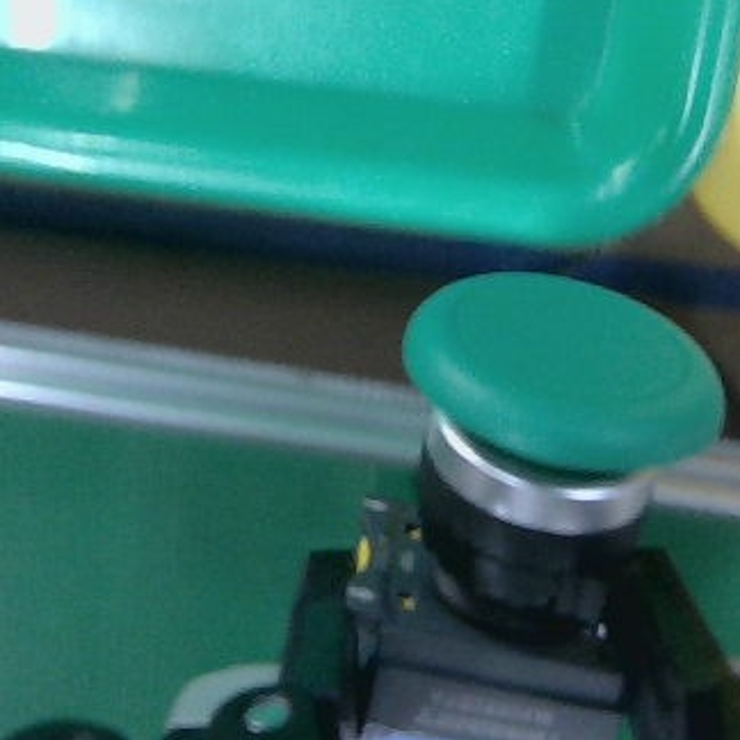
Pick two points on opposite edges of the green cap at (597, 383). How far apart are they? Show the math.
Actual span: about 4.3 cm
Edges: (406, 331), (721, 417)
Span in the image = sqrt((721 - 406)^2 + (417 - 331)^2) = 327 px
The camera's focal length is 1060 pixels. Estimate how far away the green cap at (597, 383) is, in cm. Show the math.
Distance from the camera = focal length * actual span / span in the image = 1060 * 4.3 / 327 = 13.9 cm
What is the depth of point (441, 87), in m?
0.220
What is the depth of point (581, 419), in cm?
13.1
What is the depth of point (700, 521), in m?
0.172
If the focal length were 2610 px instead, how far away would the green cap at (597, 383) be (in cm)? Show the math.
Distance from the camera = focal length * actual span / span in the image = 2610 * 4.3 / 327 = 34.3 cm
